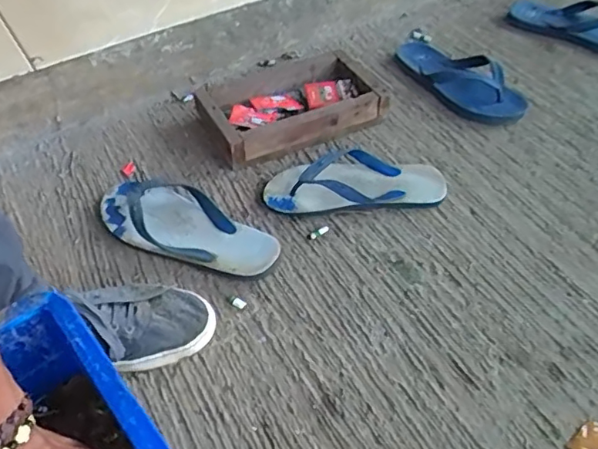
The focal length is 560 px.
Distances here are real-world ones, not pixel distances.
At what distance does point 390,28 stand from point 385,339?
0.74 m

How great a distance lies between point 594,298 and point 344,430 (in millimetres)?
352

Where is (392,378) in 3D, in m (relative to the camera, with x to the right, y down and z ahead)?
(0.102, 0.168, 0.607)

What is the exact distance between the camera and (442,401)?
0.59 meters

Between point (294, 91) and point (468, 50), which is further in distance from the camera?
point (468, 50)

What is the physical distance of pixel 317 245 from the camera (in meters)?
0.73

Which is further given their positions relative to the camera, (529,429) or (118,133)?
(118,133)

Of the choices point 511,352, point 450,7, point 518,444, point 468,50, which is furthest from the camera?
point 450,7

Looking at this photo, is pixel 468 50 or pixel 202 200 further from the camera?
pixel 468 50

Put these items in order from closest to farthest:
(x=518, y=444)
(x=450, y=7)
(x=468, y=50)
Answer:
(x=518, y=444)
(x=468, y=50)
(x=450, y=7)

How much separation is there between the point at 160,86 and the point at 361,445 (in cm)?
66.2

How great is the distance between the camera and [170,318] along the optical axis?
61.2 cm

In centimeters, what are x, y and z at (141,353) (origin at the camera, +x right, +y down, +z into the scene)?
(-16.4, 13.5, 58.1)

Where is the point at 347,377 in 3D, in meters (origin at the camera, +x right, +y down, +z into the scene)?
(0.053, 0.166, 0.605)

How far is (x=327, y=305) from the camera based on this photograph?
670mm

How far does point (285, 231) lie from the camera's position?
750mm

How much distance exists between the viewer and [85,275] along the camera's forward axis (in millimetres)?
703

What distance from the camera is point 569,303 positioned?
66.9 centimetres

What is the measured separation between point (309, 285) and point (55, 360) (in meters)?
0.31

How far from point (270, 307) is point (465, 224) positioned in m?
0.29

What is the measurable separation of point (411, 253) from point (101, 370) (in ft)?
1.46

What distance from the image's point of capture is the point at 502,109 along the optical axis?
0.92m

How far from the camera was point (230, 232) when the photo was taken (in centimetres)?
73.4
